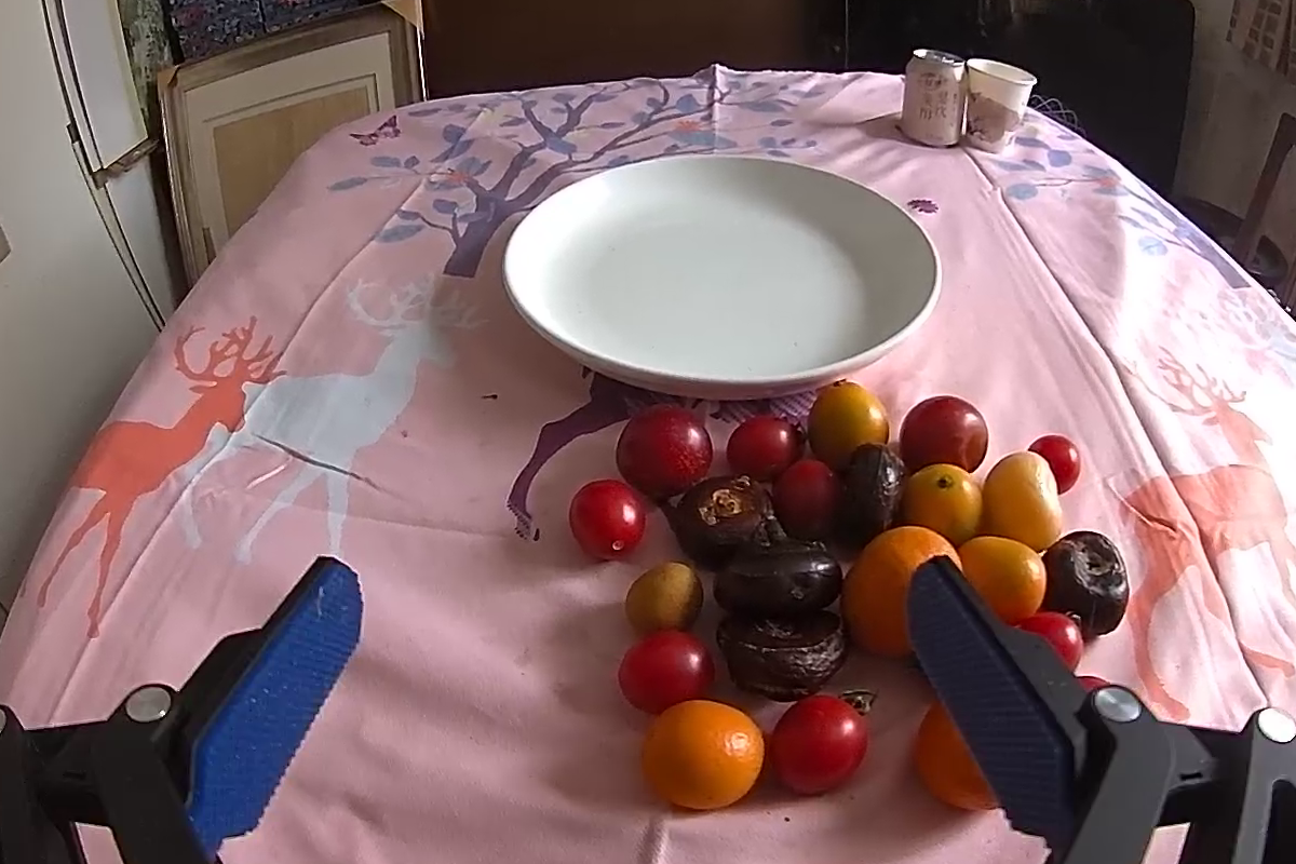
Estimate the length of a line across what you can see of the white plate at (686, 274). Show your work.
True size: about 24.9 cm
Opposite edges: (504, 276), (940, 276)
Size in the image = 940 - 504 = 436 px
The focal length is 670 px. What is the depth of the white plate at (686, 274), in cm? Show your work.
Distance from the camera = focal length * true size / size in the image = 670 * 24.9 / 436 = 38.3 cm
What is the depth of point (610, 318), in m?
0.384
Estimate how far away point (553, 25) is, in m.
1.212
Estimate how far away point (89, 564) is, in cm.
24.1
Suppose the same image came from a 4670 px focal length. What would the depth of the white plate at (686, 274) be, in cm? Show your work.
Distance from the camera = focal length * true size / size in the image = 4670 * 24.9 / 436 = 266.7 cm
